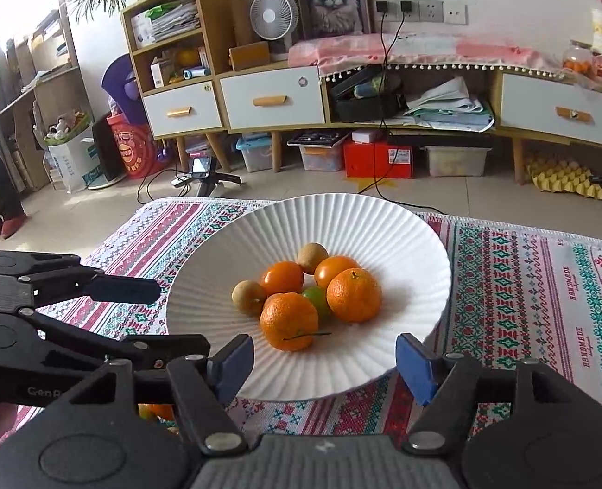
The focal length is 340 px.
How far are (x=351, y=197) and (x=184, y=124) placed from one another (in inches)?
44.88

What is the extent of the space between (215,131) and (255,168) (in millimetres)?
216

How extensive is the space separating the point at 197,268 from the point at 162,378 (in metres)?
0.208

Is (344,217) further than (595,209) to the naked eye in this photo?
No

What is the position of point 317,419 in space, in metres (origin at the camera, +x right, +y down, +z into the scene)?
(0.009, 0.107, 0.194)

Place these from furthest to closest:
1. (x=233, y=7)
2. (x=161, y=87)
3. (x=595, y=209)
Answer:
(x=161, y=87) > (x=233, y=7) > (x=595, y=209)

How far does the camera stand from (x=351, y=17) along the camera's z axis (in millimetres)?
1034

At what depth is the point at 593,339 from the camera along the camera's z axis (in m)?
0.187

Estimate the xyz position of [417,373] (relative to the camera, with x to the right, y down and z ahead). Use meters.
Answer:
(0.036, 0.040, 0.098)

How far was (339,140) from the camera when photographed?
1.109m

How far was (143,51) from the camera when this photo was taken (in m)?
1.094

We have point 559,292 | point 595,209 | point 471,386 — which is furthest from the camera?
point 595,209

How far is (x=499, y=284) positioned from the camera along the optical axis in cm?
25.5

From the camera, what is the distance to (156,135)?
1.316 meters

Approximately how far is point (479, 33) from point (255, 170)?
0.994 m

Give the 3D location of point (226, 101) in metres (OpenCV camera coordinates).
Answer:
(-0.268, -0.505, 1.127)

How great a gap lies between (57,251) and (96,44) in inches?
45.23

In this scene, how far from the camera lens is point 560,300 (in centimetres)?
22.6

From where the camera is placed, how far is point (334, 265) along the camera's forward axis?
0.256 metres

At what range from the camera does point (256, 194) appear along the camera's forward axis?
1171mm

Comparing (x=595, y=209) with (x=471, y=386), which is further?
(x=595, y=209)

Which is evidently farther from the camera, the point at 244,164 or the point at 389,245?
the point at 244,164

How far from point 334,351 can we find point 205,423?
0.157 m
